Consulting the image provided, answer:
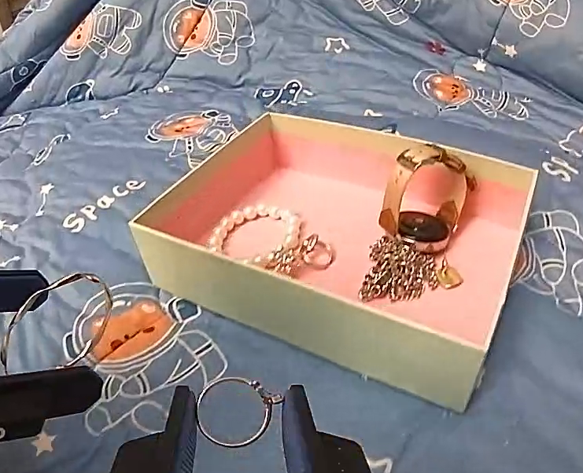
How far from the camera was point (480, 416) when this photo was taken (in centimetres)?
20.1

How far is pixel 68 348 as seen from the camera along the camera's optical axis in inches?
9.75

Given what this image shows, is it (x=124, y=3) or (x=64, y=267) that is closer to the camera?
(x=64, y=267)

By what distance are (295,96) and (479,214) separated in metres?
0.251

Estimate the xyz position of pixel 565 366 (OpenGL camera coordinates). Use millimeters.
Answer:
(142, -63, -213)

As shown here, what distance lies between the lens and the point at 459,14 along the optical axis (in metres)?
0.456

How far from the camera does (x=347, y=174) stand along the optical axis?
351 millimetres

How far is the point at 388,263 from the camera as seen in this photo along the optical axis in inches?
11.03

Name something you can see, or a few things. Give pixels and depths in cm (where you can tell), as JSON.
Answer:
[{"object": "bangle", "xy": [56, 317]}, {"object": "small silver ring", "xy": [233, 412]}, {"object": "box", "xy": [316, 317], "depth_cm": 21.9}]

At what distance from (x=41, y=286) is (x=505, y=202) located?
0.270m

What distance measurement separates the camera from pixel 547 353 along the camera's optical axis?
221 millimetres

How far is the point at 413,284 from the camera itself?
10.67 inches

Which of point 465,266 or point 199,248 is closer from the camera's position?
point 199,248

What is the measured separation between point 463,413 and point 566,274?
0.388ft

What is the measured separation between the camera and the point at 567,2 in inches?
15.43

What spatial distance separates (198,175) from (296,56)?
0.271 meters

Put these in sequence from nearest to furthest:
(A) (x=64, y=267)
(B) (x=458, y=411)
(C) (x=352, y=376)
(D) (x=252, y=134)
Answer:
(B) (x=458, y=411) → (C) (x=352, y=376) → (A) (x=64, y=267) → (D) (x=252, y=134)

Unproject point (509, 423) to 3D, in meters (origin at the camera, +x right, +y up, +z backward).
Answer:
(0.103, -0.083, -0.195)
